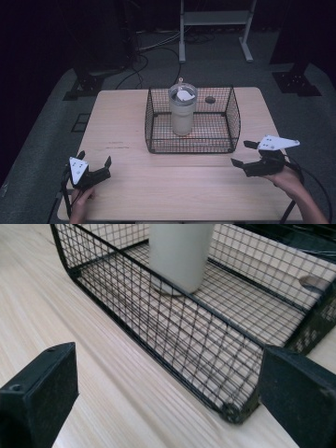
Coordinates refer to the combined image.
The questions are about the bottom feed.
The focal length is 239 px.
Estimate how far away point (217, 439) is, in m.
0.207
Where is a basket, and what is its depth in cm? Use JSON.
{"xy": [170, 338], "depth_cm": 28.5}
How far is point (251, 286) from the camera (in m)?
0.357
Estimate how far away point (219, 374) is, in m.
0.250
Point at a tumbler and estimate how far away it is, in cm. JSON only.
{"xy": [181, 244], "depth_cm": 27.4}
